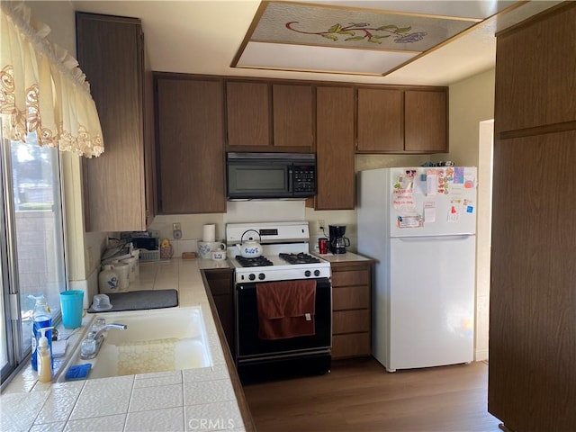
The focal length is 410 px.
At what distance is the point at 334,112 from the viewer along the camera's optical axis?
3.44m

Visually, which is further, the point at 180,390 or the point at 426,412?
the point at 426,412

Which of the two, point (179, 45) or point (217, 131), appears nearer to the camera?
point (179, 45)

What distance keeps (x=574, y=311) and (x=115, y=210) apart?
226 centimetres

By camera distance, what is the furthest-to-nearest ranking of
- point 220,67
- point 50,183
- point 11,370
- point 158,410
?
point 220,67
point 50,183
point 11,370
point 158,410

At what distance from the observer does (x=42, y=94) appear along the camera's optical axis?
3.79 ft

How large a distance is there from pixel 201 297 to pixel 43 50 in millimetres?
1371

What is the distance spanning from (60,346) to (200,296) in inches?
32.3

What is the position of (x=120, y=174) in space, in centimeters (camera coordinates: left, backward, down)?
(84, -203, -21)

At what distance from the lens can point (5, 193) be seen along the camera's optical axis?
127cm

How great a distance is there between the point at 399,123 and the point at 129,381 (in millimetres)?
3083

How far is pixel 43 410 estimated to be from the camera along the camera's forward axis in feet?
3.48

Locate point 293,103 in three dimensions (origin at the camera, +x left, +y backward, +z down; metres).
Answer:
(-0.05, -3.35, -0.93)

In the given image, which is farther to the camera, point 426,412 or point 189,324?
point 426,412

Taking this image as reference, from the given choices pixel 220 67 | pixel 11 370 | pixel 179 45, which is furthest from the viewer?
pixel 220 67

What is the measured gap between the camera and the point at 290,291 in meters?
3.02

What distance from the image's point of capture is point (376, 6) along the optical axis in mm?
1904

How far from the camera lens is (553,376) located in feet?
6.58

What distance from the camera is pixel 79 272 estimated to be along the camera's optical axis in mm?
1983

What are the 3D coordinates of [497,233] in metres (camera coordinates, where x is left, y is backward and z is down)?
(-1.22, -2.37, 0.10)

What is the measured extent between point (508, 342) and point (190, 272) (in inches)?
80.0

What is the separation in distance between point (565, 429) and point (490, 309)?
0.68 meters

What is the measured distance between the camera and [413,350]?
319 centimetres
